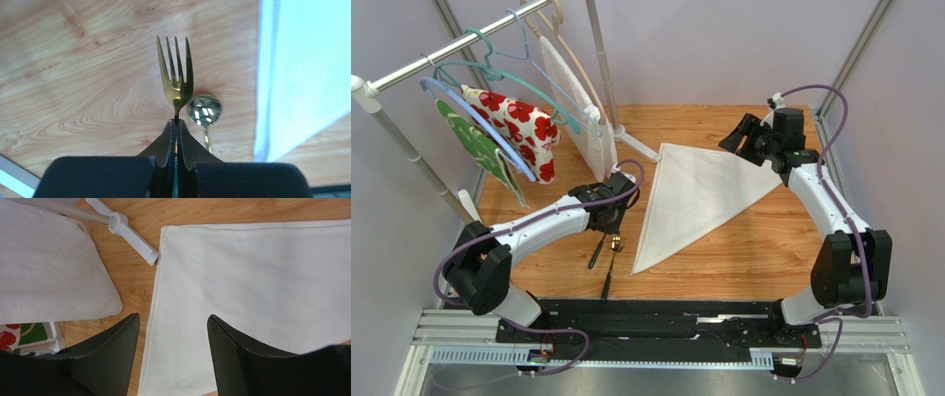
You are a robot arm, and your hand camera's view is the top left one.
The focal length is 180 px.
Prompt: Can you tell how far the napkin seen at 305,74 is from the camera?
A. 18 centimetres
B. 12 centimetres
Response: A

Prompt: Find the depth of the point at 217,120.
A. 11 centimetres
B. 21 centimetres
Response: B

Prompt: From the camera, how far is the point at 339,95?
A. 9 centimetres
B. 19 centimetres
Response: B

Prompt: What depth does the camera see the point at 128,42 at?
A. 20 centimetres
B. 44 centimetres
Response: A

